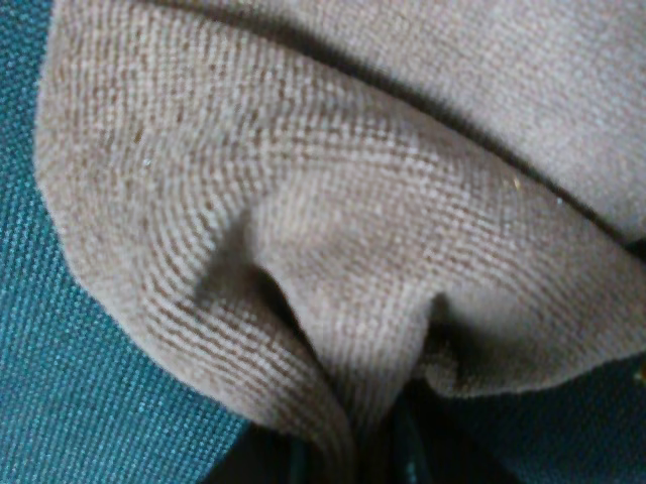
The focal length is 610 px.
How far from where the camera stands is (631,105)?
0.085 m

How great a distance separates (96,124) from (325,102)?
3.5cm

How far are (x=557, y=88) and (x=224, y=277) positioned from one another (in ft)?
0.176

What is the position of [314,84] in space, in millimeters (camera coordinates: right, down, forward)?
(-1, -21, 85)

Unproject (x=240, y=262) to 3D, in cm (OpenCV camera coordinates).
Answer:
(-1.2, 0.3, 8.8)

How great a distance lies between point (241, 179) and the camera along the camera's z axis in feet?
0.273

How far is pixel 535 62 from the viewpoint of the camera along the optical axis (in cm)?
8.7

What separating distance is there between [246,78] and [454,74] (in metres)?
0.031

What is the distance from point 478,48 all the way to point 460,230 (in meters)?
0.027

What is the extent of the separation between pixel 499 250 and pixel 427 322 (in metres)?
0.014

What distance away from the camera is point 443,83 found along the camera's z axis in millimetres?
92

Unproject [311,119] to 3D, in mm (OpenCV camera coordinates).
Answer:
(-2, -16, 83)

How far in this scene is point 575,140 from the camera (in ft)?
0.292

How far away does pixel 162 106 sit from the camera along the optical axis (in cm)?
8.9

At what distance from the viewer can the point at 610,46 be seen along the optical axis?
84 mm

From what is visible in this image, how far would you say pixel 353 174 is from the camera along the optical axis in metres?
0.083

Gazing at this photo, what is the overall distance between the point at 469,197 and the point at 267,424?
4.1cm

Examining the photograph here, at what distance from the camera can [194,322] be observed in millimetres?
85
